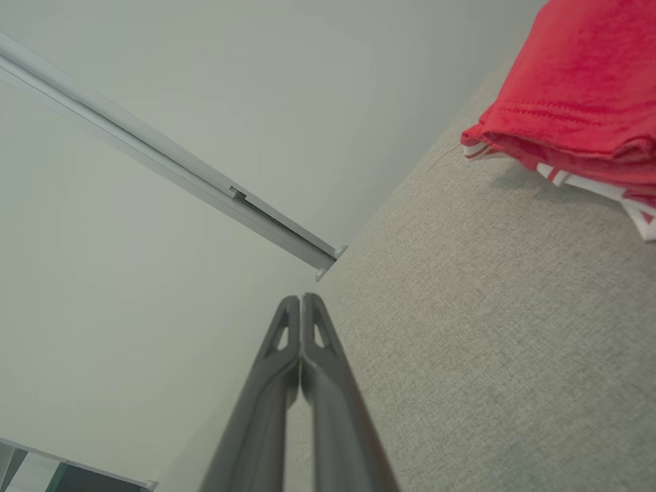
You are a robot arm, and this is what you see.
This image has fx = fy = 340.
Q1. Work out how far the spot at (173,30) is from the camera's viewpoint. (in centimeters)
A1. 55.9 cm

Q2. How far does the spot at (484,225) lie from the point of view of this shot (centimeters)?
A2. 23.4 cm

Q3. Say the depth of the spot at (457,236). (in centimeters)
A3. 25.0 cm

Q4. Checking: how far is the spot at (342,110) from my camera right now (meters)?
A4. 0.641 m

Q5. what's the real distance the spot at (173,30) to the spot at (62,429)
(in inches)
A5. 40.7 in

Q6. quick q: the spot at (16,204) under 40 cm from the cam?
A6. nope

